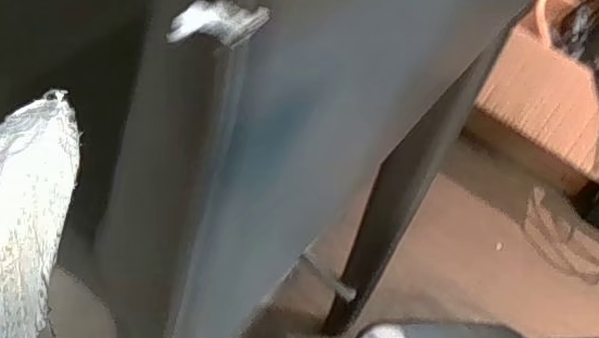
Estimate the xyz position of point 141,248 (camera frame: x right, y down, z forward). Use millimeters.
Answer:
(-49, 24, 218)

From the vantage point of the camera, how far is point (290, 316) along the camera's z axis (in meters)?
0.920

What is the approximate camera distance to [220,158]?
0.577 feet

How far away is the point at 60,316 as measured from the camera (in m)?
0.845

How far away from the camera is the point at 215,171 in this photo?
180 millimetres

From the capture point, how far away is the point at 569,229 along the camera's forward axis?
3.700 feet

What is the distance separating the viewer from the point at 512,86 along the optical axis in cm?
101.6

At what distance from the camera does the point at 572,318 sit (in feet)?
3.422

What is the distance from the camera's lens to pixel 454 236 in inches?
42.35

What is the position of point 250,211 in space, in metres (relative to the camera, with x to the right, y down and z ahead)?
(-0.015, 0.013, 0.217)

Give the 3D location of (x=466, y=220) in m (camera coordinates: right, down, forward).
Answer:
(0.258, 0.079, 1.102)

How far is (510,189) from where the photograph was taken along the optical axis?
1.135 meters
